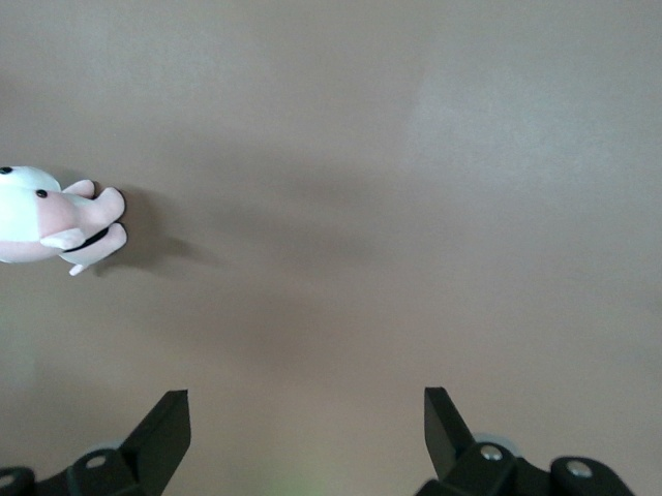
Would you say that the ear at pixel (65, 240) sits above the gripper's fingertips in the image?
Yes

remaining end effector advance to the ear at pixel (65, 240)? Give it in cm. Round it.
~30 cm

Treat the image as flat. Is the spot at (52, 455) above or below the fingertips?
Below

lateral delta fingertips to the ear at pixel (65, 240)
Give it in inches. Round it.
Left 12 in

